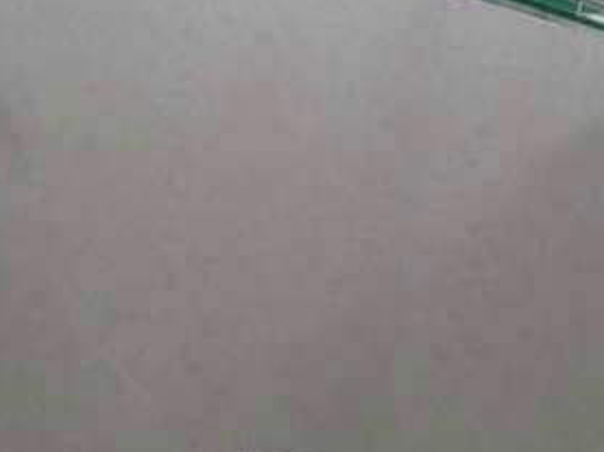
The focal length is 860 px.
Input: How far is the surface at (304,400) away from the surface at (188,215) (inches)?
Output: 19.1
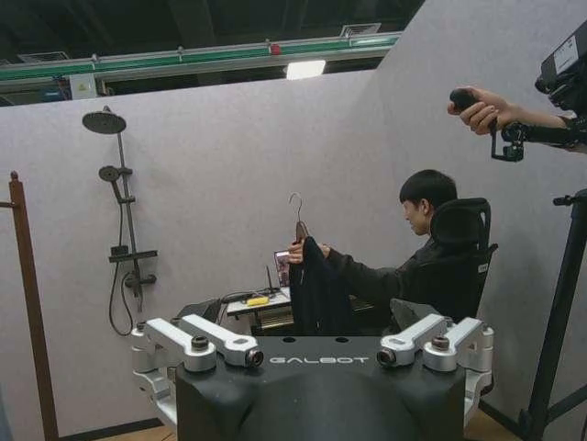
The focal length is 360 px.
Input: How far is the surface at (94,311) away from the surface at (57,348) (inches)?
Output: 12.6
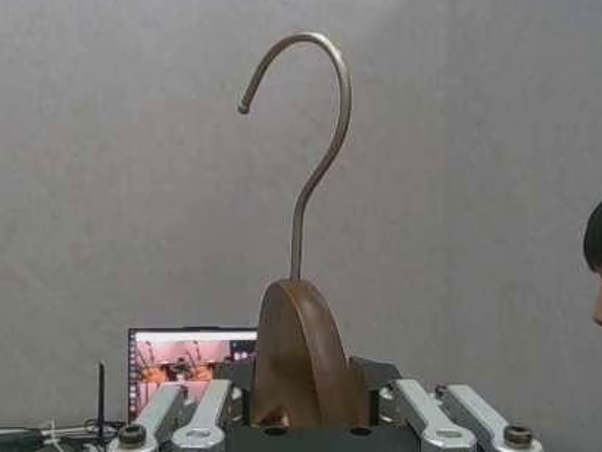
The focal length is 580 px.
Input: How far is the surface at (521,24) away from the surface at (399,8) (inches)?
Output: 16.9
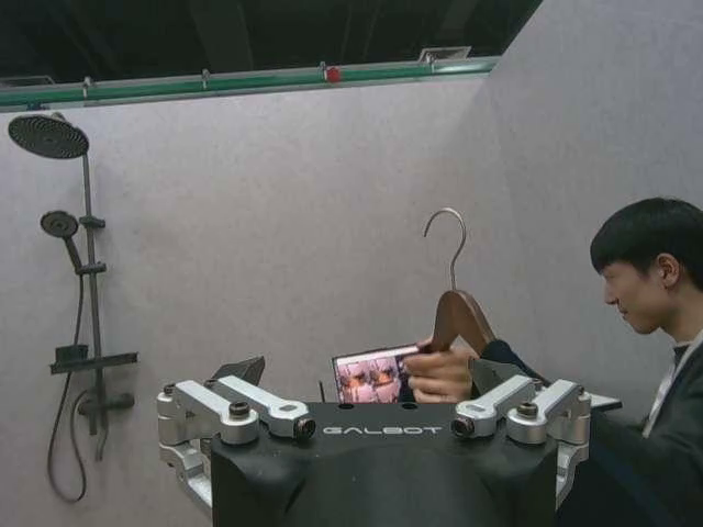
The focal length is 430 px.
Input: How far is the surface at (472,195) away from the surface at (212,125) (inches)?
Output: 47.9
